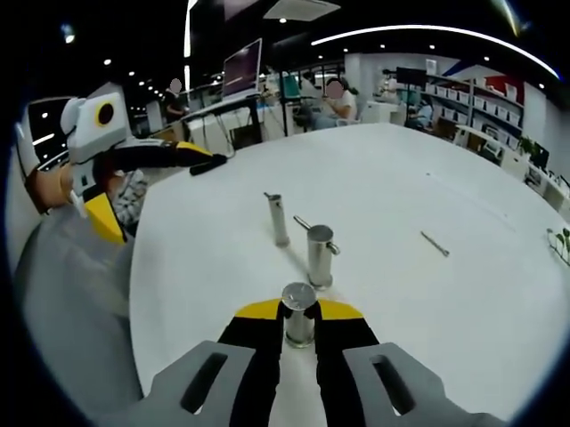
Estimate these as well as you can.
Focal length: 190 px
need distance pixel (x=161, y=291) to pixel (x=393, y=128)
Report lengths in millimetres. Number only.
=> 1024
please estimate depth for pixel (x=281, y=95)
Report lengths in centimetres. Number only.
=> 161.2
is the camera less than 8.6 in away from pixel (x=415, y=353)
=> Yes.
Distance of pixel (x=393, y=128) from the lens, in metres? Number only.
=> 0.767
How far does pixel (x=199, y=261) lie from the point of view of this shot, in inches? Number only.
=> 8.1
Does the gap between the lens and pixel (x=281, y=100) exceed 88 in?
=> No.
